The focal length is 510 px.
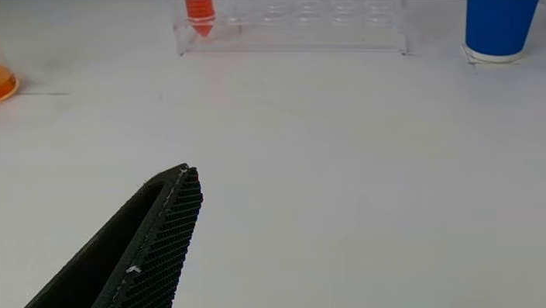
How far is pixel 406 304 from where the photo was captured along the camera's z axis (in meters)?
0.253

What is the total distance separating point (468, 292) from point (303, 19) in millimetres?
372

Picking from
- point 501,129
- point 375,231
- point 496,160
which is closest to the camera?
point 375,231

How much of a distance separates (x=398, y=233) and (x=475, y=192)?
0.069m

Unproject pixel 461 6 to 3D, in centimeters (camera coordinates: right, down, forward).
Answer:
(23.8, -18.6, 62.5)

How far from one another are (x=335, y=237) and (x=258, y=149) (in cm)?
11.3

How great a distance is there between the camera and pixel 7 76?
49.3 cm

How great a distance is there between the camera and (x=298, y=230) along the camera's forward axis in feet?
1.016

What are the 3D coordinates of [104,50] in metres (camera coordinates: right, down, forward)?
(-0.173, -0.107, 0.573)

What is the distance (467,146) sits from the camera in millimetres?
369

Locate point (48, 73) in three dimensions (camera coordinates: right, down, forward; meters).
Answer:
(-0.213, -0.076, 0.532)

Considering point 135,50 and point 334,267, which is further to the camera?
point 135,50

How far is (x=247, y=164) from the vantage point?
14.66 inches

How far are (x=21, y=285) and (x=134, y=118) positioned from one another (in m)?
0.181

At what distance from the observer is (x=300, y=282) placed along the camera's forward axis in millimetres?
274

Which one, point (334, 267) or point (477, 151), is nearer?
point (334, 267)

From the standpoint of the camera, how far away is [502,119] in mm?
397

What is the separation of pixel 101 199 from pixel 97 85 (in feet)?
0.591

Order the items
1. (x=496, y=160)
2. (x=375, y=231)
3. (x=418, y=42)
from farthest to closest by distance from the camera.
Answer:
(x=418, y=42) → (x=496, y=160) → (x=375, y=231)

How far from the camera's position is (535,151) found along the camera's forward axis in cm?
35.6

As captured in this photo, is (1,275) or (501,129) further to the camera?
(501,129)

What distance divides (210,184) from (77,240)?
0.289 ft

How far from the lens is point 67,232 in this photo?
33.0cm
